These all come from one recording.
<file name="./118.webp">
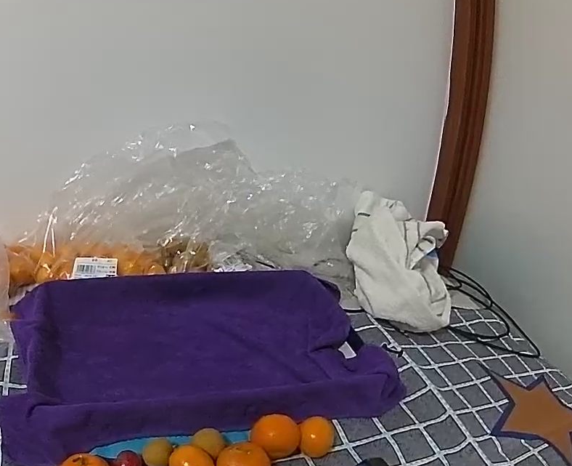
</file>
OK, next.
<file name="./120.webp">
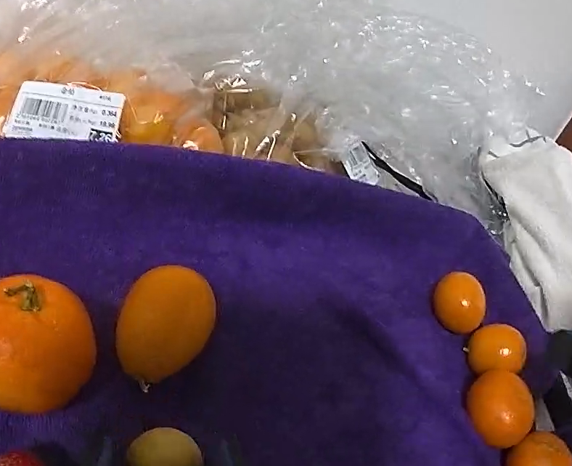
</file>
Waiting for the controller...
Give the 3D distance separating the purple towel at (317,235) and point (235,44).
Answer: 139 mm
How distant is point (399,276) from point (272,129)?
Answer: 111 mm
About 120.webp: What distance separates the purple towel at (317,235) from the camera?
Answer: 235 mm
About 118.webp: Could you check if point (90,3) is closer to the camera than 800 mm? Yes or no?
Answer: yes
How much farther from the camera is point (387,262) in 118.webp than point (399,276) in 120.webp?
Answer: 317 mm
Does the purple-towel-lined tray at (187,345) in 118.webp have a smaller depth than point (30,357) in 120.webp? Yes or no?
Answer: no
